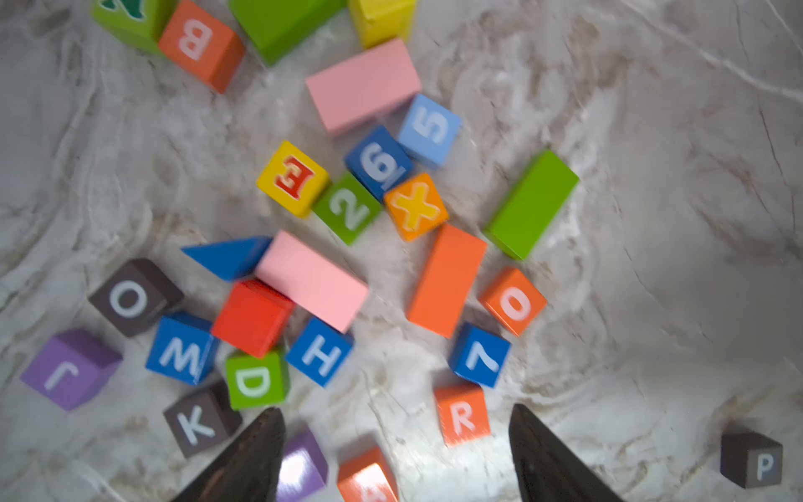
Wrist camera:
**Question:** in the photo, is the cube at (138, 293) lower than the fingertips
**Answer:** No.

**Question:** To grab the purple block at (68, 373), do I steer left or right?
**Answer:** The purple block at (68, 373)? left.

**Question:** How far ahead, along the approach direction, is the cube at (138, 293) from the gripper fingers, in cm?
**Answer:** Looks like 6.6 cm.

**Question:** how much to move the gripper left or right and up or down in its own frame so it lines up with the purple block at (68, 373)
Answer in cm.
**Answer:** Move the gripper 17.5 cm to the left and 3.0 cm down.

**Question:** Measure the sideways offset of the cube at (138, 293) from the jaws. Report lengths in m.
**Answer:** Close to 0.139 m to the left.

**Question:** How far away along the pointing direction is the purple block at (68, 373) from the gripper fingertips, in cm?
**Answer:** 4.6 cm more.

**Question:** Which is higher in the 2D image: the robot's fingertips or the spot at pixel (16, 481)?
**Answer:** In the 2D image, the robot's fingertips appear higher than the spot at pixel (16, 481).

